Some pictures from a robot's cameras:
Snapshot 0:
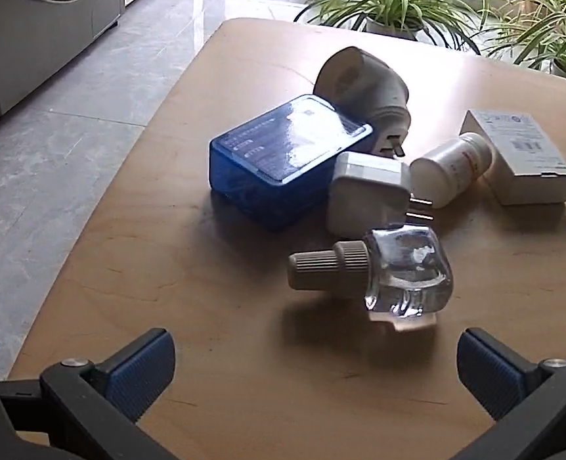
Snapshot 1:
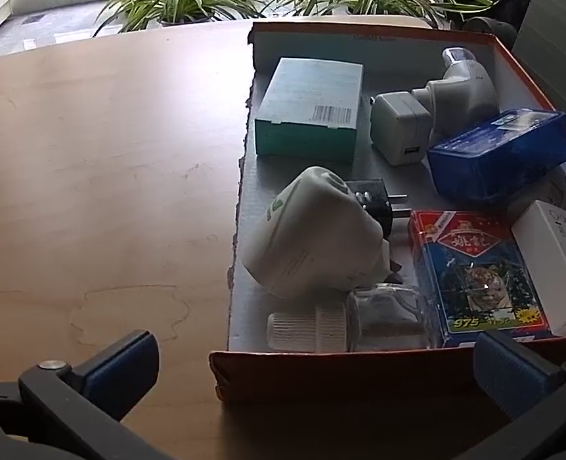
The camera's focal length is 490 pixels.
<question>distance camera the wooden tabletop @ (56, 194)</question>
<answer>319 mm</answer>
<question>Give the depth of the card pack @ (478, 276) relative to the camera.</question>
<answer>237 mm</answer>
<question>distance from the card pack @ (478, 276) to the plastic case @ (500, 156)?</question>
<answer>73 mm</answer>
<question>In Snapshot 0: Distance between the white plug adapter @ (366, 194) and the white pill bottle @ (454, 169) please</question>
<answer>64 mm</answer>
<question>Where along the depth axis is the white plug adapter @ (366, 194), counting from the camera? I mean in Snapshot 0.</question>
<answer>236 mm</answer>
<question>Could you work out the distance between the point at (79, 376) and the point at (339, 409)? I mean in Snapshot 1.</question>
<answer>142 mm</answer>
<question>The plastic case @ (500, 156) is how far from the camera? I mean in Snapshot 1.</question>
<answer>257 mm</answer>
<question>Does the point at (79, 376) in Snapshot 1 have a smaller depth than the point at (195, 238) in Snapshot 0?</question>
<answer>yes</answer>
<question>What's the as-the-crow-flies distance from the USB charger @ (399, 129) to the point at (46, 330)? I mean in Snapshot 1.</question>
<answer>245 mm</answer>
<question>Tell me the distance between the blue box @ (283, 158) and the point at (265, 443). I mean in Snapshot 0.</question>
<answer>141 mm</answer>
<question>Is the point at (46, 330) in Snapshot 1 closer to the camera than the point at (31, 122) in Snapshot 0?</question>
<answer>yes</answer>
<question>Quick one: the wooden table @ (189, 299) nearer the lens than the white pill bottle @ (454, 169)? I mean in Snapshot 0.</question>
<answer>yes</answer>
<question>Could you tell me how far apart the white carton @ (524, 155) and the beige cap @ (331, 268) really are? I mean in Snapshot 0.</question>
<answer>165 mm</answer>
